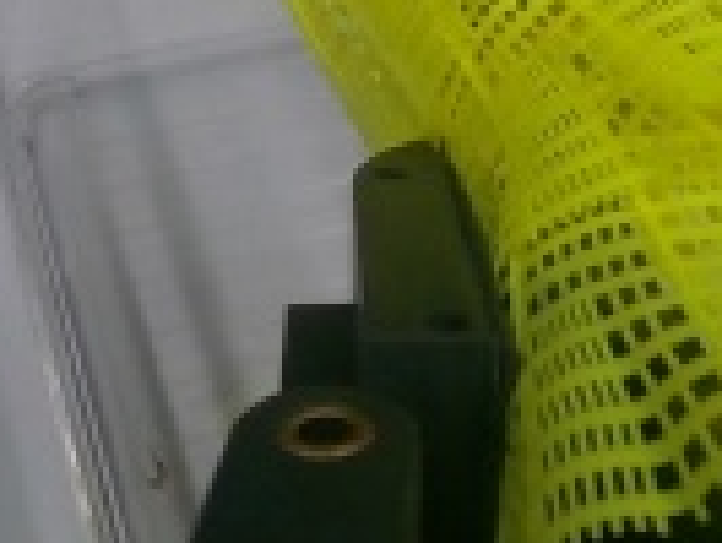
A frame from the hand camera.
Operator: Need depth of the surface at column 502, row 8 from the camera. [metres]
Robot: 0.105 m
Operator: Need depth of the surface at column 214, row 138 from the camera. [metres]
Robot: 0.229 m
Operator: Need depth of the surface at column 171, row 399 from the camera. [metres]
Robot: 0.201 m
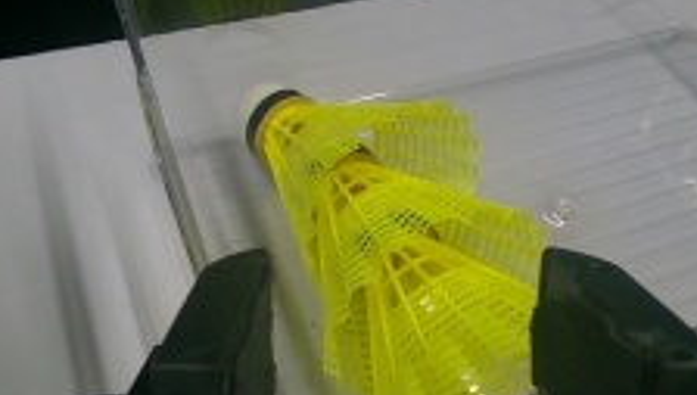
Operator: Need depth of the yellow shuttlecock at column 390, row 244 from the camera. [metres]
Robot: 0.165 m
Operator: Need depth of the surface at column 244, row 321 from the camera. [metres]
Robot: 0.080 m
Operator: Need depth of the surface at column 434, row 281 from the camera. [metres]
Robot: 0.157 m
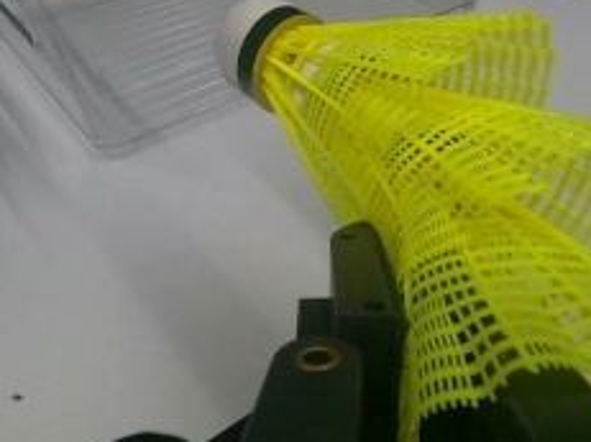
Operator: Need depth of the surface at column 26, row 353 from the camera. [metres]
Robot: 0.180 m
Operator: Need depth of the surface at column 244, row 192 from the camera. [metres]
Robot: 0.231 m
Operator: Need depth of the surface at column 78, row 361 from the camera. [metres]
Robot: 0.178 m
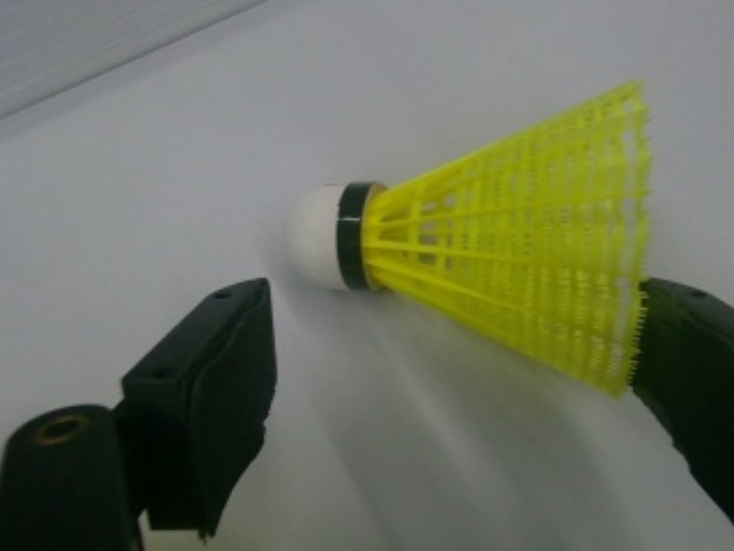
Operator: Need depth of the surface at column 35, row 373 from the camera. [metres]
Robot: 0.130 m
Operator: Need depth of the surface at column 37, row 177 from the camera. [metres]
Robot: 0.150 m
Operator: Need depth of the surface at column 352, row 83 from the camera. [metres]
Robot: 0.158 m
